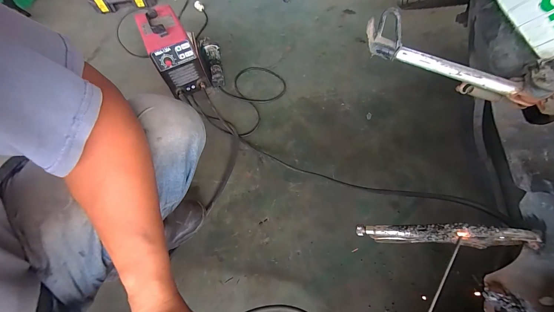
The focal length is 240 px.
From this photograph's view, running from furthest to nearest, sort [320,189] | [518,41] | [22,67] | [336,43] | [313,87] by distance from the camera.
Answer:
[336,43] → [313,87] → [320,189] → [518,41] → [22,67]

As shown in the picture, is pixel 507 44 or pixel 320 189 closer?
pixel 507 44

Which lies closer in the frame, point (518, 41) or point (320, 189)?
point (518, 41)

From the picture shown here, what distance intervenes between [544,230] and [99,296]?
841 mm

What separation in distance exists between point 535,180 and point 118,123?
49.9 cm

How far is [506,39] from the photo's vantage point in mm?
421

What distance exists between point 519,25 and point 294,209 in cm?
56.5

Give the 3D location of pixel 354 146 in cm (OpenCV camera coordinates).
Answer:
(24.0, -2.8, 73.6)

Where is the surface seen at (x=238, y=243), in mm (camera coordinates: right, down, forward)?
(-99, 224, 608)

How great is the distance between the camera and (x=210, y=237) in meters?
0.616

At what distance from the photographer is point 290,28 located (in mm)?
1076

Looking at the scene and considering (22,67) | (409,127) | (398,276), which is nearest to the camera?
(22,67)

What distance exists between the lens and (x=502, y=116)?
0.380 metres

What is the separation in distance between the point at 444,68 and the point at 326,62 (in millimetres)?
641

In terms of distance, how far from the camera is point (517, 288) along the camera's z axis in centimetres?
30.0

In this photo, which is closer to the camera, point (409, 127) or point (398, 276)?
point (398, 276)

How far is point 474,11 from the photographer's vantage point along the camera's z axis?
53.0 cm

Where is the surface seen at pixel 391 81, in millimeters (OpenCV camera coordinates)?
(403, -264, 842)

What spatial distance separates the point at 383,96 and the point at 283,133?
1.234ft

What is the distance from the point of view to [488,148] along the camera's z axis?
586 mm

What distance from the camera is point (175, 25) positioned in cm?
77.6

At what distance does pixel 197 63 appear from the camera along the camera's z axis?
79.6 cm

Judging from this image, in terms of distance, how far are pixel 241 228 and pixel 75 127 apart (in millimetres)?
486
